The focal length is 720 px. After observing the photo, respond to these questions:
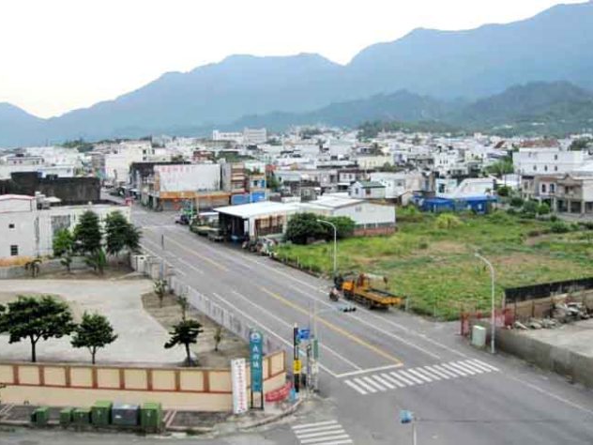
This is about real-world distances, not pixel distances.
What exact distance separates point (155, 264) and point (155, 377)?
23.6 m

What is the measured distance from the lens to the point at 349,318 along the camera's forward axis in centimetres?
3476

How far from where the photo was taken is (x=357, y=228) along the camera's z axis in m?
62.6

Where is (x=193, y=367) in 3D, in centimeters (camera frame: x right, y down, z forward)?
(-366, 516, 2563)

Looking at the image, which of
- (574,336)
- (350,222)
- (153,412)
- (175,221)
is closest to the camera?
(153,412)

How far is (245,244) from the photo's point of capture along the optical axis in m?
57.3

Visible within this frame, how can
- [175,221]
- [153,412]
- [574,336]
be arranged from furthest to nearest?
1. [175,221]
2. [574,336]
3. [153,412]

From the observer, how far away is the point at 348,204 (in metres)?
62.7

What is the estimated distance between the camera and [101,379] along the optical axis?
77.3ft

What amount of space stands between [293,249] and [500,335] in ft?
88.6

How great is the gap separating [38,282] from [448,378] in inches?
1124

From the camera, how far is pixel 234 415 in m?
22.8

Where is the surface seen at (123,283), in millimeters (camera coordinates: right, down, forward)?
(-10577, 3756, 43959)

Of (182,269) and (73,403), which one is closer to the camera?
(73,403)

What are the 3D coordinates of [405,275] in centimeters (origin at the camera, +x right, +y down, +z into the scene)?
(691, 335, 4553)

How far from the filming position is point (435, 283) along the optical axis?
42.6 meters

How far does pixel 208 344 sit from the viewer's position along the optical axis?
1184 inches

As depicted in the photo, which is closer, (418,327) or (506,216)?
(418,327)

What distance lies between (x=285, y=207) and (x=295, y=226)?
5372mm

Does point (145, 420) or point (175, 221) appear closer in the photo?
point (145, 420)

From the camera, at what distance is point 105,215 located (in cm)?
5351

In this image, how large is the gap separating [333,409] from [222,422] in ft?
12.0

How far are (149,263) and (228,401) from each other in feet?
80.7
